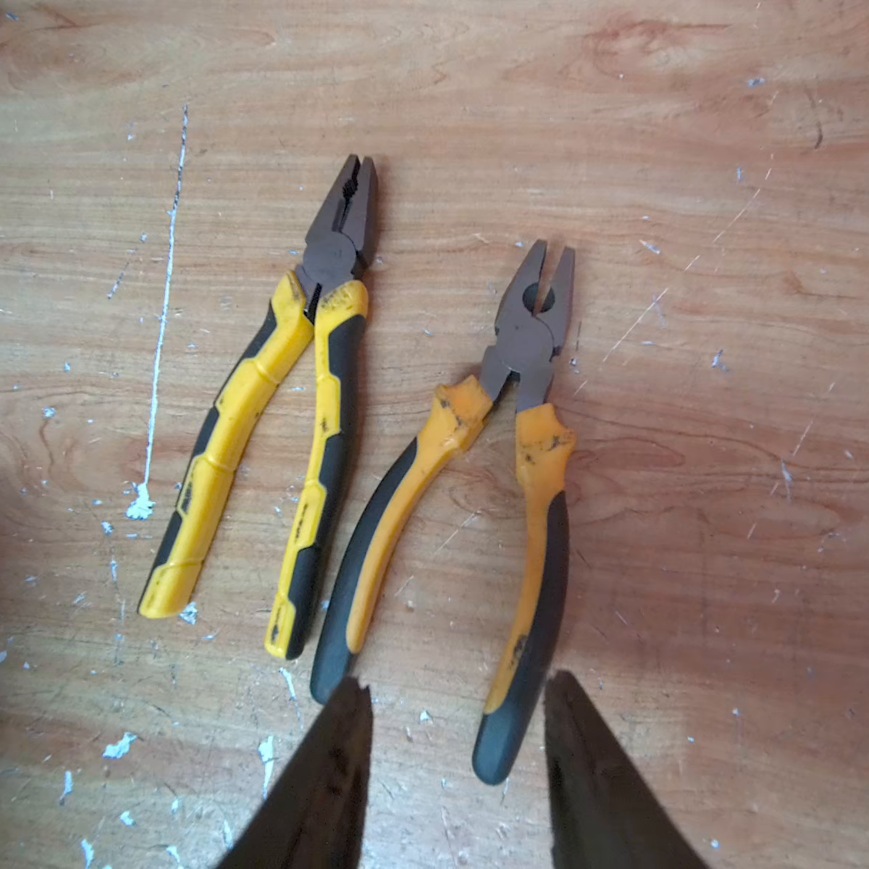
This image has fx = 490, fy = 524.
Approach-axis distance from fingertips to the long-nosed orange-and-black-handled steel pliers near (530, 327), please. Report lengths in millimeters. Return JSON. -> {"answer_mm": 105}
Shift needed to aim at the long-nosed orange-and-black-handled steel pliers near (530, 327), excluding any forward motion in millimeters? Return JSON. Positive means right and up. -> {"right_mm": 25, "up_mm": 40}
